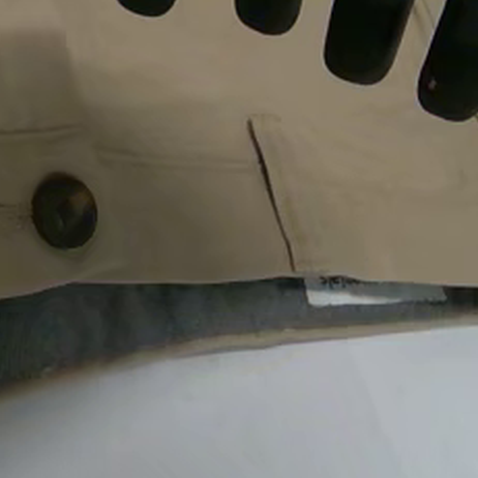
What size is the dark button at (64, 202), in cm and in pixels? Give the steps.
Actual size: about 1.9 cm
Edge pixels: (64, 174), (64, 249)
Size in the image = 249 - 174 = 75 px
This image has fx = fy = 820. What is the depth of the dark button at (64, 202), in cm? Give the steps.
Distance from the camera = focal length * actual size / size in the image = 820 * 1.9 / 75 = 20.8 cm
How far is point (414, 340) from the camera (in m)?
0.28
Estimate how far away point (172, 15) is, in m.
0.26
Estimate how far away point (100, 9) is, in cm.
24.6
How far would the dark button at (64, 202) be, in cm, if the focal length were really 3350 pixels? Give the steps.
Distance from the camera = focal length * actual size / size in the image = 3350 * 1.9 / 75 = 84.9 cm
